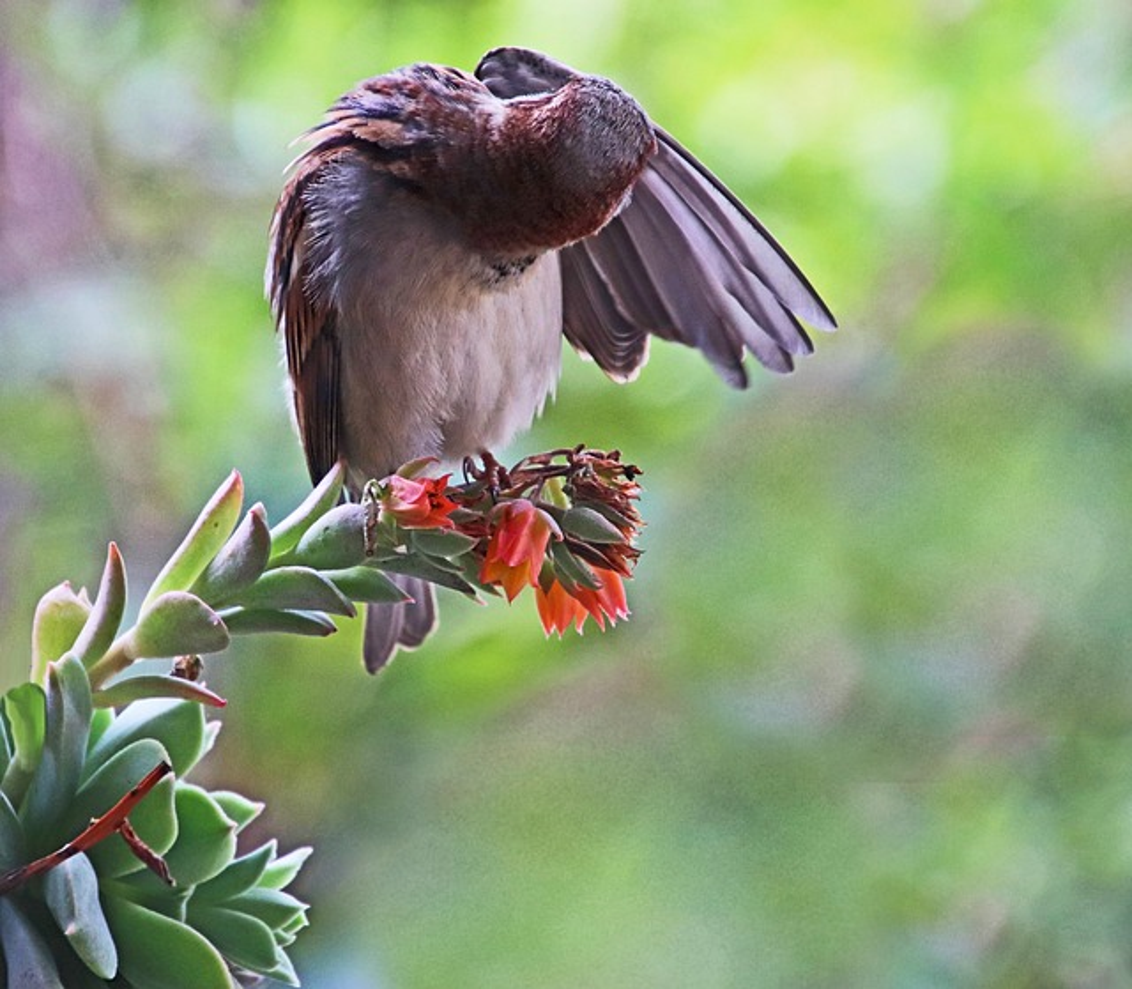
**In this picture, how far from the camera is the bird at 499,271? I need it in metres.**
About 0.432 metres.

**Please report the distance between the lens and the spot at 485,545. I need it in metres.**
About 0.318 metres.

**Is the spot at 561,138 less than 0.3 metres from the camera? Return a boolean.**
False

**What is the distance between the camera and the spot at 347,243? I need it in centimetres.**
About 44.8 centimetres.

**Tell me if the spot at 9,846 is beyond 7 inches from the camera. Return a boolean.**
True

